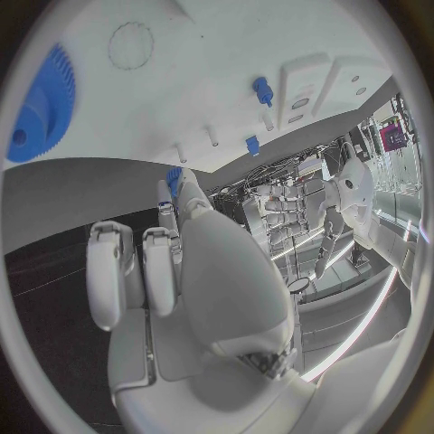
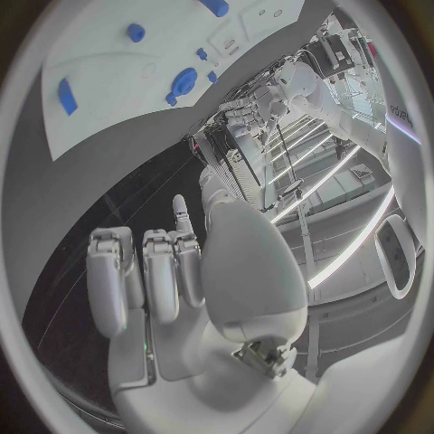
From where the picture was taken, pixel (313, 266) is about 1773 mm away.
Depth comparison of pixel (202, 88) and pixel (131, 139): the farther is pixel (202, 88).
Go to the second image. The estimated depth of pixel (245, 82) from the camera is 458 mm.
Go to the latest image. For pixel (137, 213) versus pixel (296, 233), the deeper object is pixel (296, 233).
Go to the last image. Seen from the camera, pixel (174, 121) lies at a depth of 365 mm.
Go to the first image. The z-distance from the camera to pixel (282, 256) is 4134 mm.
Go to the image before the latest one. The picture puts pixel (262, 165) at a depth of 459 mm.
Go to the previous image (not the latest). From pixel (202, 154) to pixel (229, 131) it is 54 mm.
